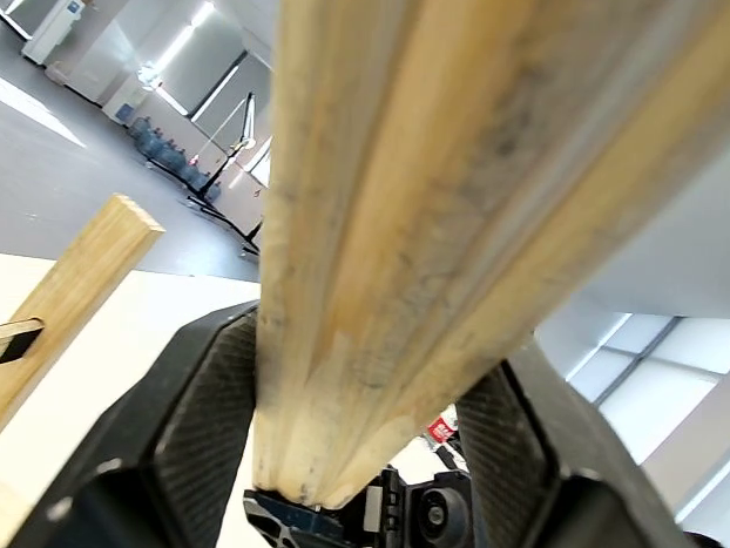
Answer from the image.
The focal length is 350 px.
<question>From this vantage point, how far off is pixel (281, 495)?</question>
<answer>roughly 0.12 m</answer>
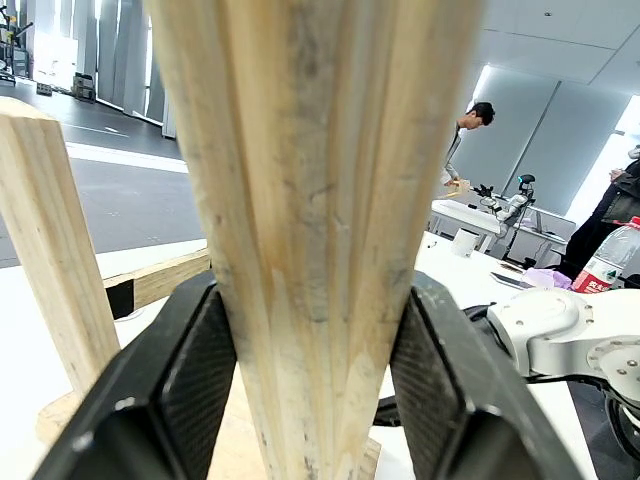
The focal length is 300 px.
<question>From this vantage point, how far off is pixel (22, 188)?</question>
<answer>roughly 0.12 m</answer>
